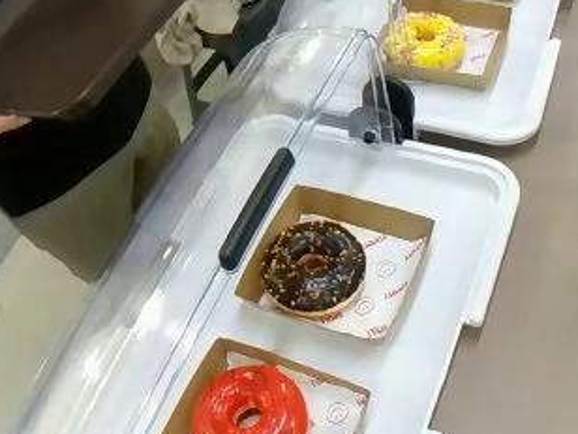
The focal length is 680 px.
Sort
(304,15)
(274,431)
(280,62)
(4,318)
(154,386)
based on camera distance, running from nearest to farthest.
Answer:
(154,386), (274,431), (280,62), (304,15), (4,318)

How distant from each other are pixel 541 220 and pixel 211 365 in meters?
0.333

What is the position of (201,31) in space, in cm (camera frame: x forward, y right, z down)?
(175.0, -23.7, -48.8)

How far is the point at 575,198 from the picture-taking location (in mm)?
624

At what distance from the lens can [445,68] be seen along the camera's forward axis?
2.412 ft

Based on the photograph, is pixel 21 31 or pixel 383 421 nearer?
pixel 383 421

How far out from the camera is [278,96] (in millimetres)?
515

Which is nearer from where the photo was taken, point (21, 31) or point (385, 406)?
point (385, 406)

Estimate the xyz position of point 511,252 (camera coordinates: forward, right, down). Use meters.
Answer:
(0.599, 0.202, 0.032)

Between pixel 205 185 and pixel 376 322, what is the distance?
200mm

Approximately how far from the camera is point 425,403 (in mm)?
516

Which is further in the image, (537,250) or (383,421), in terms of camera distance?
(537,250)

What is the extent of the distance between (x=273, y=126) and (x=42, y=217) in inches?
22.30

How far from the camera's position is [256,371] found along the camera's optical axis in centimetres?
53.6

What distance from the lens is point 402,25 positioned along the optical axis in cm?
76.5

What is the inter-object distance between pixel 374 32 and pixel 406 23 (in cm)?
21.3

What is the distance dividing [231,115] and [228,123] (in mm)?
10

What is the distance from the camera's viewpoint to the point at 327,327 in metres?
0.562

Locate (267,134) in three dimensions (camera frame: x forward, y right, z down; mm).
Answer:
(487, -16, -59)

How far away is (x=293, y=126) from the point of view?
486mm

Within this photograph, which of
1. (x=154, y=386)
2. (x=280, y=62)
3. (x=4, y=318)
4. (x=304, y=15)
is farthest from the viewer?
(x=4, y=318)

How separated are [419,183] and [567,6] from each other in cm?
36.5

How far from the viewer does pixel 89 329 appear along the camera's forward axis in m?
0.424
